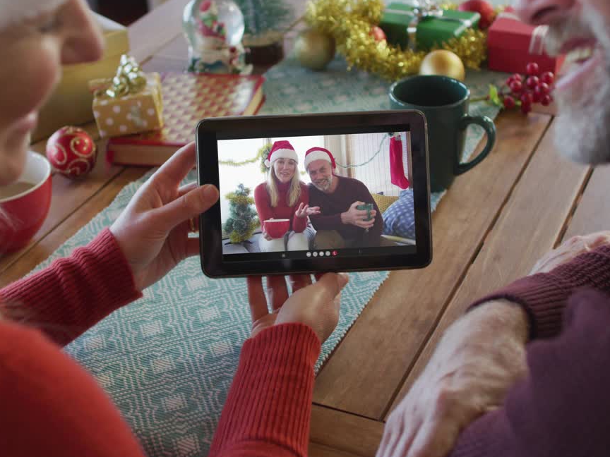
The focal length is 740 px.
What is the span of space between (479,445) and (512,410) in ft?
0.19

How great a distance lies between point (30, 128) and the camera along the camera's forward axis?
0.56 m

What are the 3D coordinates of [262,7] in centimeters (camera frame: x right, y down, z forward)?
(-9, -47, 156)

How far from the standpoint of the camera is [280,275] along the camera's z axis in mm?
918

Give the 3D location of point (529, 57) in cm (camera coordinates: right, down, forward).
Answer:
(44, -33, 143)

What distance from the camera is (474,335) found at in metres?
0.76

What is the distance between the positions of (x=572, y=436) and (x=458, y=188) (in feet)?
2.24

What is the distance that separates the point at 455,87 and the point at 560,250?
34 centimetres

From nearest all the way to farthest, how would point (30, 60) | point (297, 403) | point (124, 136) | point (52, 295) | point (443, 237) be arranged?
point (30, 60), point (297, 403), point (52, 295), point (443, 237), point (124, 136)

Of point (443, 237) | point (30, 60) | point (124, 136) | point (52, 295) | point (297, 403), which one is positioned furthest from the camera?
point (124, 136)

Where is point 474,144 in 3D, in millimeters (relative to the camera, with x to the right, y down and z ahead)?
(292, -144, 1269)

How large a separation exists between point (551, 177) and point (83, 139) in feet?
2.50

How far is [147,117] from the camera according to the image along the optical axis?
1266 millimetres

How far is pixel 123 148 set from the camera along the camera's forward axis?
126 cm

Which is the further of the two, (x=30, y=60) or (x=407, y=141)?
(x=407, y=141)

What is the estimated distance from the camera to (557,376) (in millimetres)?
539

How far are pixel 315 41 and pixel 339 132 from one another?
0.64m

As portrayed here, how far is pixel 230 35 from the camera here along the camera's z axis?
1.46 metres

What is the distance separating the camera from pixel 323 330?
34.3 inches

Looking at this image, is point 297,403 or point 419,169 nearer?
point 297,403

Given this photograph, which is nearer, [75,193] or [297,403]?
[297,403]

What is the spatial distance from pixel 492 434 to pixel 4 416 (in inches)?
14.8

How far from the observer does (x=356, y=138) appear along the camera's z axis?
90cm
